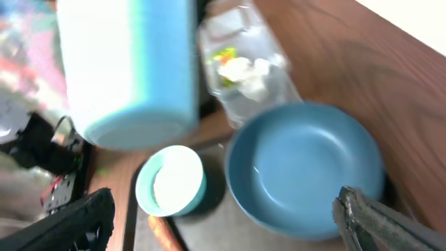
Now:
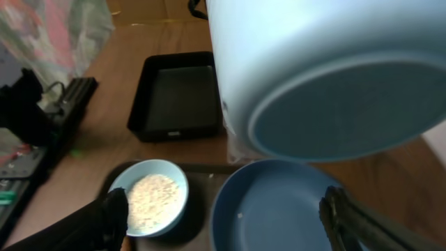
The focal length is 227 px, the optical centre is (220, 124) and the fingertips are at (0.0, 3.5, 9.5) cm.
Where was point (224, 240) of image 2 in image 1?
[247, 193]
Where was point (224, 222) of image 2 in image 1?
[242, 177]
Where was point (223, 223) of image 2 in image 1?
[241, 178]
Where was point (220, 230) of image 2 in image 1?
[240, 185]
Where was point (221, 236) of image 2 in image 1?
[242, 189]
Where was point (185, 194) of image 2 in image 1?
[202, 170]
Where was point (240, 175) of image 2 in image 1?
[243, 136]
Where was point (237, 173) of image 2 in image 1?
[241, 135]
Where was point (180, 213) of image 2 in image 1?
[202, 184]
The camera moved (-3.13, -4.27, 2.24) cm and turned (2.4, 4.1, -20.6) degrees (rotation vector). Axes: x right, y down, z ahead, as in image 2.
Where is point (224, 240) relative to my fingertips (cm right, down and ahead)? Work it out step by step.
Same point in image 1: (247, 193)
Lens distortion: small
Without the rotation = (247, 193) rotated by (-2.4, -4.1, 20.6) degrees = (203, 205)
Parallax in y = 205 - 240 = -35 px
Pixels from centre = 205 - 124 = 81 px
Depth = (focal length * move down - pixels from centre * move ahead) / parallax = (227 * (-4.27) - 81 * 2.24) / (-35) = (-969.29 - 181.44) / (-35) = -1150.73 / (-35) = 32.9 cm
Right of the camera ≈ 0.6 cm
Down from the camera ≈ 17.0 cm
From the fingertips = (right, down, depth) - fingertips = (0.6, 17.0, 32.9) - (0.0, 3.5, 9.5) = (0.6, 13.5, 23.4) cm
If I closed now, would that point be between the fingertips? no
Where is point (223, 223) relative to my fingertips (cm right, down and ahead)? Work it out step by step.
Same point in image 1: (241, 178)
Lens distortion: small
Without the rotation = (241, 178) rotated by (-2.4, -4.1, 20.6) degrees = (203, 189)
Parallax in y = 189 - 223 = -34 px
Pixels from centre = 189 - 124 = 65 px
Depth = (focal length * move down - pixels from centre * move ahead) / parallax = (227 * (-4.27) - 65 * 2.24) / (-34) = (-969.29 - 145.6) / (-34) = -1114.89 / (-34) = 32.8 cm
Right of the camera = (x - centre x) * depth / focal length = (223 - 220) * 32.8 / 227 = 0.4 cm
Down from the camera = (y - centre y) * depth / focal length = (223 - 124) * 32.8 / 227 = 14.3 cm
From the fingertips = (right, down, depth) - fingertips = (0.4, 14.3, 32.8) - (0.0, 3.5, 9.5) = (0.4, 10.8, 23.3) cm
If I closed now, would that point be between the fingertips? no
